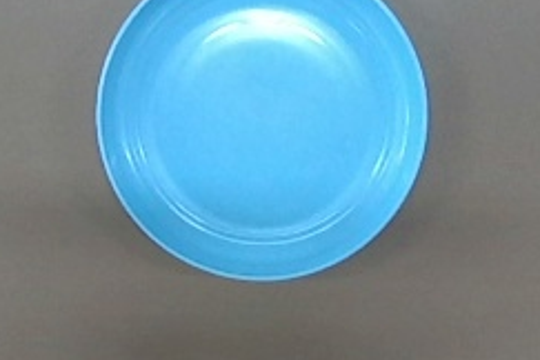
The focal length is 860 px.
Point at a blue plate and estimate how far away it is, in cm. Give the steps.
Location: (263, 116)
Edges: (96, 116), (427, 116)
Apparent size = 427 - 96 = 331 px
Physical size ≈ 19.8 cm
Distance = focal length · physical size / apparent size = 860 · 19.8 / 331 = 51.4 cm
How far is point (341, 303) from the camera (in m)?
0.565
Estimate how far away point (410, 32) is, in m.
0.522
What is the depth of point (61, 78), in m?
0.534
